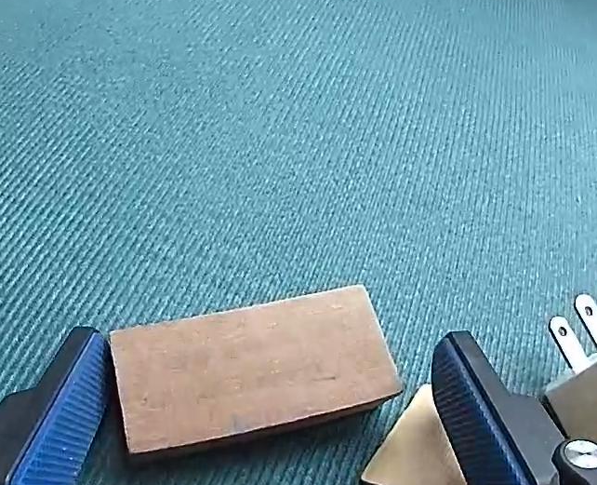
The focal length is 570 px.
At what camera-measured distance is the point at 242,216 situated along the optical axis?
15.5cm

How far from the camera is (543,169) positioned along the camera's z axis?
190 mm

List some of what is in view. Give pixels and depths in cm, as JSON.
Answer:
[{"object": "green woven table mat", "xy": [268, 77], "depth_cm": 18.8}]

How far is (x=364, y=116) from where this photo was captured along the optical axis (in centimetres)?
18.5

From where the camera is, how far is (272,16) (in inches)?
8.15

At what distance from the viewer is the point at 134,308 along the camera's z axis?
0.439ft

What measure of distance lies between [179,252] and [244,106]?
5.8cm

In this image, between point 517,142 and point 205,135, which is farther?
point 517,142

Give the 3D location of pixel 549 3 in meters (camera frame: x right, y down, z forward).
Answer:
(0.135, -0.123, 0.264)

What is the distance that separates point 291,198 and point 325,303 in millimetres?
42

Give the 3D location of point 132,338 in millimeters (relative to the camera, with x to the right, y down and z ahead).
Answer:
(-34, 21, 115)

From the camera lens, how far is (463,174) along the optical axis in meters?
0.181

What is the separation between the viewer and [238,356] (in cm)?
11.9

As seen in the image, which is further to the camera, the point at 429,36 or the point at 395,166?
the point at 429,36

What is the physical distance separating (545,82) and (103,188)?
0.182m

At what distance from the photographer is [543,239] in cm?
17.2

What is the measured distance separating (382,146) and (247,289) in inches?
2.69

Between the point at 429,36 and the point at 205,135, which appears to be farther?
the point at 429,36
